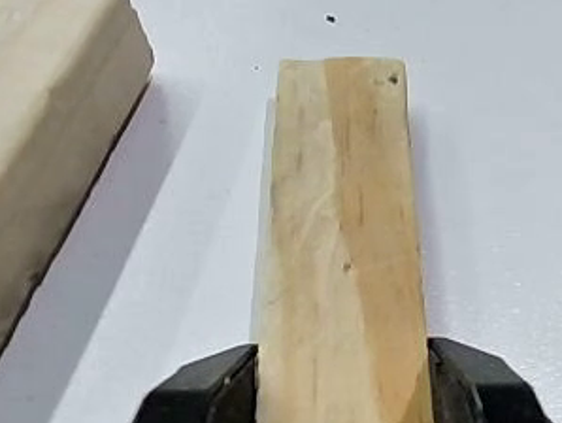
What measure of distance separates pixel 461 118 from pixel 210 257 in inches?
2.82

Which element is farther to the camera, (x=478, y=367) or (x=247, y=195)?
(x=247, y=195)

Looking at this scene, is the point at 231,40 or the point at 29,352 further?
the point at 231,40

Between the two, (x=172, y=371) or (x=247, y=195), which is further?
(x=247, y=195)

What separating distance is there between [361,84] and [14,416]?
0.10m

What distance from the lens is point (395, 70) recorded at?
0.13 m

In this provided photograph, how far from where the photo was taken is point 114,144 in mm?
151

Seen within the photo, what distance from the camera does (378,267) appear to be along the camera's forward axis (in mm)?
106

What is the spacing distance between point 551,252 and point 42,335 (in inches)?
4.27

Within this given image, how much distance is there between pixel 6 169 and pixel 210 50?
6.9 centimetres

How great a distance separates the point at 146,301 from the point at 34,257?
25mm

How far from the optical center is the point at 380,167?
120 millimetres

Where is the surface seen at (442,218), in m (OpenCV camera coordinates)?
(0.037, 0.001, 0.130)

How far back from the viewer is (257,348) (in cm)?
10.1

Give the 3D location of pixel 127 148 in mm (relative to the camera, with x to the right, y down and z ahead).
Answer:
(-37, -14, 149)

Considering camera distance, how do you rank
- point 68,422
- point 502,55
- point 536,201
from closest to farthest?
1. point 68,422
2. point 536,201
3. point 502,55

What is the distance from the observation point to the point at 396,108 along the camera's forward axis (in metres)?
0.13

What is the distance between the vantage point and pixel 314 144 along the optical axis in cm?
12.5

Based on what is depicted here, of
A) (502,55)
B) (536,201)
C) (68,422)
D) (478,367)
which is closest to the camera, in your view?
(478,367)

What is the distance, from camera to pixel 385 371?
0.09 m

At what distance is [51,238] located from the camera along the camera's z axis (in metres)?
0.13

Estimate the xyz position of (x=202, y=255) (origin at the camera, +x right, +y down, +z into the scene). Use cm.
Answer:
(-1.7, 1.0, 12.9)
